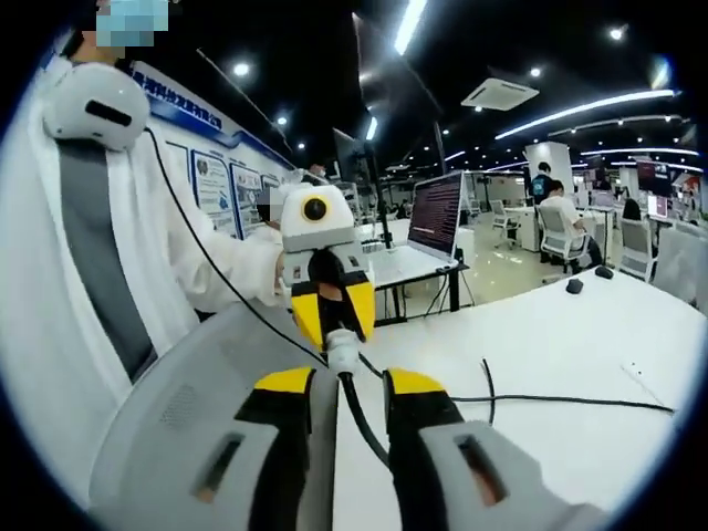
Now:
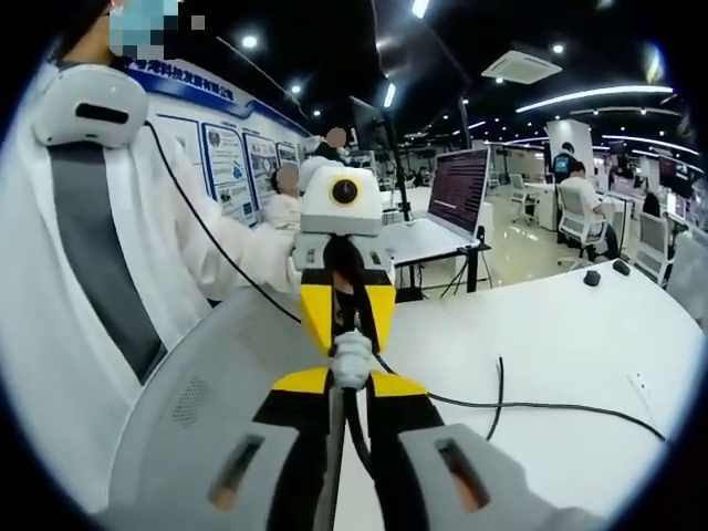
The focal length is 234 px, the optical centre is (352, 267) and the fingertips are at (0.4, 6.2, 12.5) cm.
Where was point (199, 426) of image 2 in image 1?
[186, 428]
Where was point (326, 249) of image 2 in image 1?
[310, 263]
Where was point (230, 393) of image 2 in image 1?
[217, 401]
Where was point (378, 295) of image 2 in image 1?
[359, 294]
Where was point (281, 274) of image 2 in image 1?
[270, 285]
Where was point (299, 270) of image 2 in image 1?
[288, 286]
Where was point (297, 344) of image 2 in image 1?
[283, 359]
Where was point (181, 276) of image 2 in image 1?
[174, 285]
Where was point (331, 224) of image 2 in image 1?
[312, 239]
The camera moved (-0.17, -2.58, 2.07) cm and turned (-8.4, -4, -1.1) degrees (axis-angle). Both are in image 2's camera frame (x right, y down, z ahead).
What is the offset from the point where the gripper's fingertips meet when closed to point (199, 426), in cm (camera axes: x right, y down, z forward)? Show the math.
Match in image 1: (186, 428)
Lens distortion: large, but it has little effect on this depth
Without the rotation = (186, 428) rotated by (8.4, 4, 1.1) degrees = (219, 374)
Disparity in y = 374 − 426 = -52 px
Pixels from centre = 374 − 267 = 107 px
Depth = (focal length × move down − pixels from centre × move ahead) ÷ disparity = (234 × (-2.58) − 107 × 2.07) ÷ (-52) = (-603.72 − 221.49) ÷ (-52) = -825.21 ÷ (-52) = 15.9 cm
Right of the camera ≈ -15.9 cm
Down from the camera ≈ 16.5 cm
From the fingertips = (right, down, depth) − fingertips = (-15.9, 16.5, 15.9) − (0.4, 6.2, 12.5) = (-16.3, 10.3, 3.4) cm
Would the fingertips close on that exact spot? no
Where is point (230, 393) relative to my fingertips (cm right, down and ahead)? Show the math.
Match in image 1: (217, 401)
Lens distortion: too large to triangulate
Depth ≈ 21.9 cm
Right of the camera ≈ -14.5 cm
Down from the camera ≈ 14.9 cm
From the fingertips = (right, down, depth) − fingertips = (-14.5, 14.9, 21.9) − (0.4, 6.2, 12.5) = (-14.9, 8.7, 9.4) cm
Would the fingertips close on that exact spot? no
